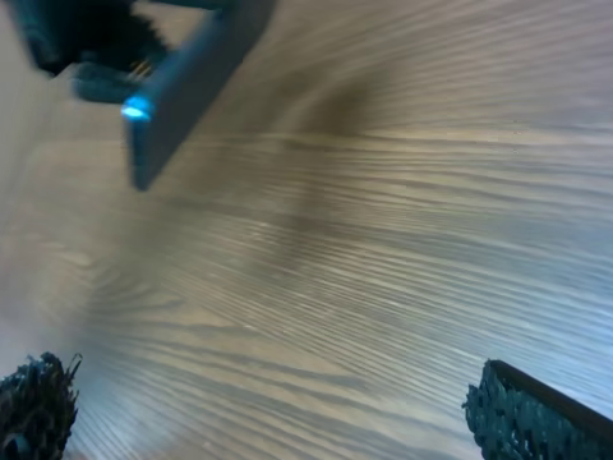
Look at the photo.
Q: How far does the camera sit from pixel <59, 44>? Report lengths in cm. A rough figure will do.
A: roughly 22 centimetres
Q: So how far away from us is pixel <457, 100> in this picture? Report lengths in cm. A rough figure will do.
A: roughly 27 centimetres
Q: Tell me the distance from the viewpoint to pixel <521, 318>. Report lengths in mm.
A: roughly 207 millimetres
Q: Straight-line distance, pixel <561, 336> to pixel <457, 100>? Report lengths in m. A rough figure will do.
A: roughly 0.16 metres
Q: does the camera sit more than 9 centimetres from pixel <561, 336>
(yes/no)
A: yes
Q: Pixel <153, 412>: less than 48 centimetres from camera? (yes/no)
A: yes
